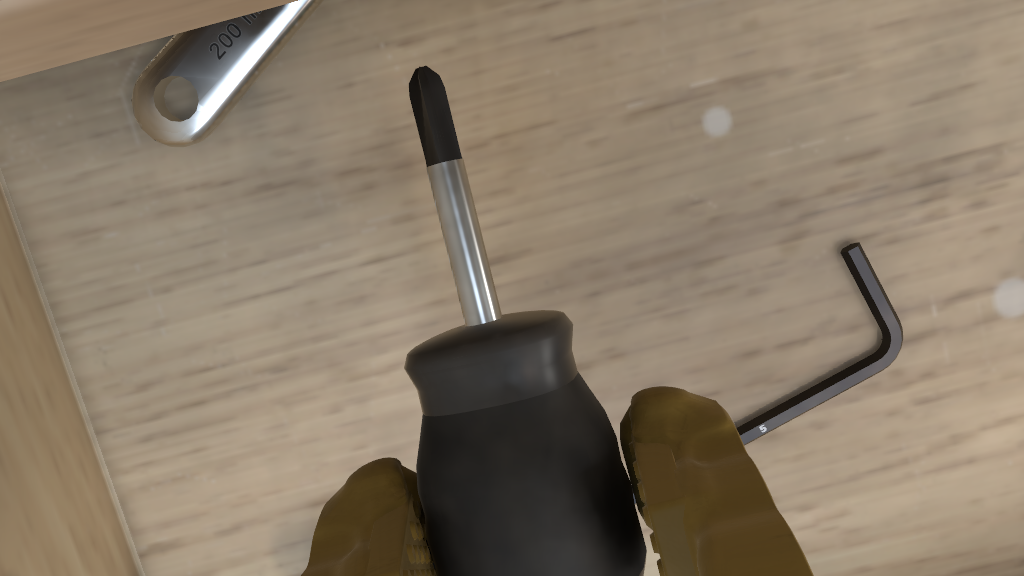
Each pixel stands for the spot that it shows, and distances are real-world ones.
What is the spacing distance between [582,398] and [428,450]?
26 millimetres

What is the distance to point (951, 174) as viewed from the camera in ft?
0.873

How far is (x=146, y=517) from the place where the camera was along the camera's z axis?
0.283 metres

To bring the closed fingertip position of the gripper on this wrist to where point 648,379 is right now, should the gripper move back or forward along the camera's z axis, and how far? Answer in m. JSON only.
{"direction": "forward", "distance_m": 0.107}

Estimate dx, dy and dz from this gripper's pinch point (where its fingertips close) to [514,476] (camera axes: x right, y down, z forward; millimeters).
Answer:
(-3, -8, -23)

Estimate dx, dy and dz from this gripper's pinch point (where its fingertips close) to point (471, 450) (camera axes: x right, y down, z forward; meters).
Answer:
(-0.010, -0.011, -0.020)

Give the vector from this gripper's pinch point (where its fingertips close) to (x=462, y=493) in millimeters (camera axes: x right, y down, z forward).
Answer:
(-11, -5, -20)

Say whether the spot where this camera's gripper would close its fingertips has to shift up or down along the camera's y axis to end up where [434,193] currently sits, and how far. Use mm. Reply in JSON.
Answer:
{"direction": "up", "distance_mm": 52}

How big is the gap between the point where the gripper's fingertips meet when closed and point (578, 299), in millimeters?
109

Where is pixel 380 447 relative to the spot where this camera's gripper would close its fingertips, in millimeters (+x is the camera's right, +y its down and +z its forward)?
(-42, 10, 110)

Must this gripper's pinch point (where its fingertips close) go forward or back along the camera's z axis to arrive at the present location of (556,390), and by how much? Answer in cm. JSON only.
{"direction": "back", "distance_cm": 1.8}

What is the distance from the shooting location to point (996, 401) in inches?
10.94

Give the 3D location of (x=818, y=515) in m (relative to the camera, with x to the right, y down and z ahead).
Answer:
(0.090, 0.066, 0.284)

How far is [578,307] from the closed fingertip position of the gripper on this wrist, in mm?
108

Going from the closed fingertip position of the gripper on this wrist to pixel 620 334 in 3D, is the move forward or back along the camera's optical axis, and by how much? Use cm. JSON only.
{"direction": "forward", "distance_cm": 10.4}

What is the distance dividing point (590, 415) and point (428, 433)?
2.6 centimetres

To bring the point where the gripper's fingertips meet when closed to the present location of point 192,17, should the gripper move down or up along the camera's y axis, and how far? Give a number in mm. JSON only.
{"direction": "up", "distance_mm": 75}

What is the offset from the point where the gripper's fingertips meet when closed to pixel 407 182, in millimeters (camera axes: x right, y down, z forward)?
(-32, -65, 96)

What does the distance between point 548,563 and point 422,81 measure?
0.256 ft

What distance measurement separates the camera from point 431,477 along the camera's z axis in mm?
152
